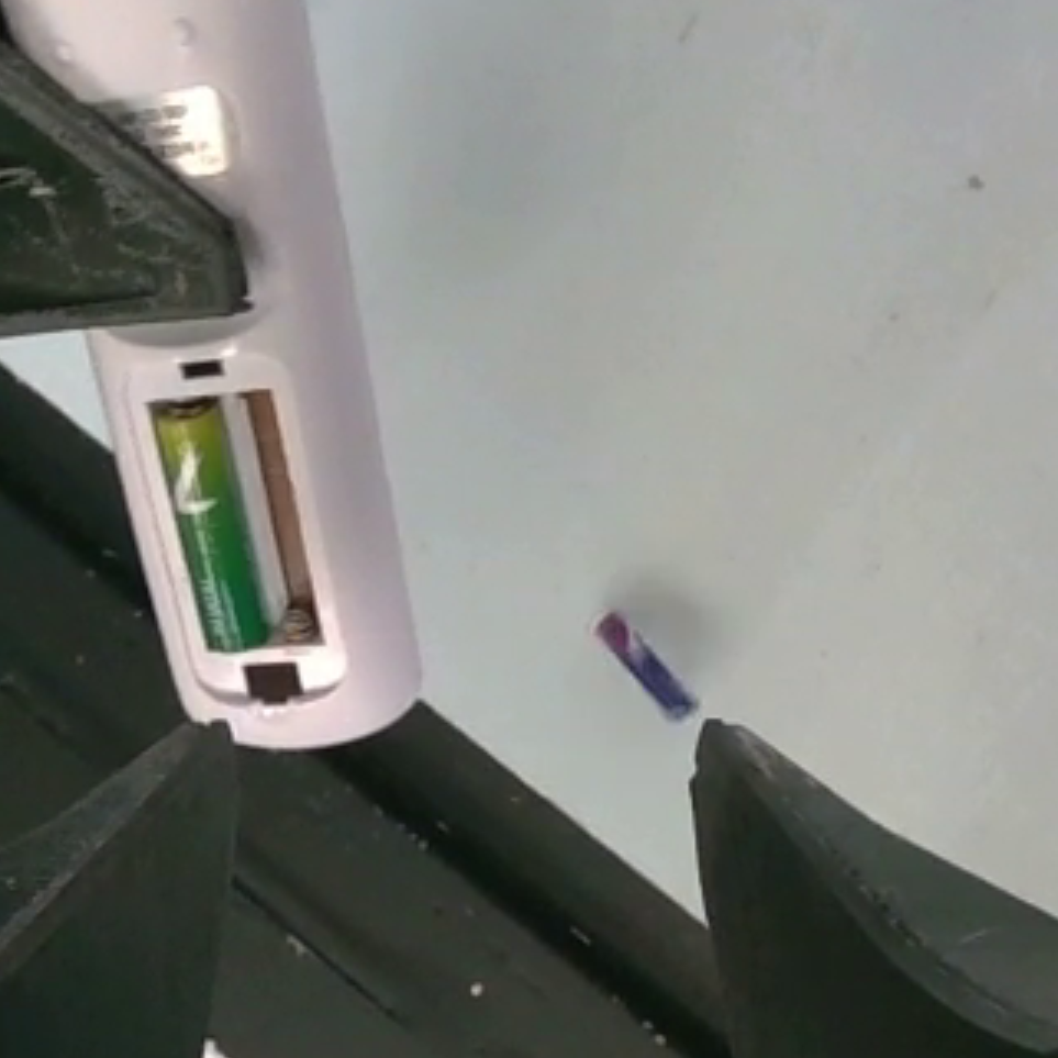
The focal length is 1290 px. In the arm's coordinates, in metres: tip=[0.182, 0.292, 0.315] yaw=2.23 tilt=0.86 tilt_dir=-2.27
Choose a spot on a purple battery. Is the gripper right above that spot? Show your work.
Purple battery: at (614, 634)
Where the gripper would land: (685, 595)
Offset right in the picture: about -0.023 m
Offset up in the picture: about -0.014 m
Picture right, in the arm's axes = (cos(yaw), sin(yaw)) = (cos(2.23), sin(2.23)) = (-0.612, 0.790)
Picture up, in the arm's axes = (-sin(yaw), cos(yaw)) = (-0.790, -0.612)
Move = offset right * picture right + offset up * picture up = -0.023 * (-0.612, 0.790) + (-0.014) * (-0.790, -0.612) = (0.025, -0.010) m
New position = tip + move = (0.182, 0.292) + (0.025, -0.010) = (0.207, 0.282) m
Length of the move = sqrt(0.025^2 + (-0.010)^2) = 0.027 m
Lined up (within 0.02 m)? 0.027 >= 0.02, so no
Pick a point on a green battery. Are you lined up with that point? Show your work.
Green battery: at (205, 489)
Where the gripper would land: (685, 595)
Offset right in the picture: about -0.060 m
Offset up in the picture: about 0.031 m
Picture right, in the arm's axes = (cos(yaw), sin(yaw)) = (cos(2.23), sin(2.23)) = (-0.612, 0.790)
Picture up, in the arm's axes = (-sin(yaw), cos(yaw)) = (-0.790, -0.612)
Move = offset right * picture right + offset up * picture up = -0.060 * (-0.612, 0.790) + 0.031 * (-0.790, -0.612) = (0.012, -0.066) m
New position = tip + move = (0.182, 0.292) + (0.012, -0.066) = (0.194, 0.226) m
Length of the move = sqrt(0.012^2 + (-0.066)^2) = 0.067 m
Lined up (within 0.02 m)? 0.067 >= 0.02, so no
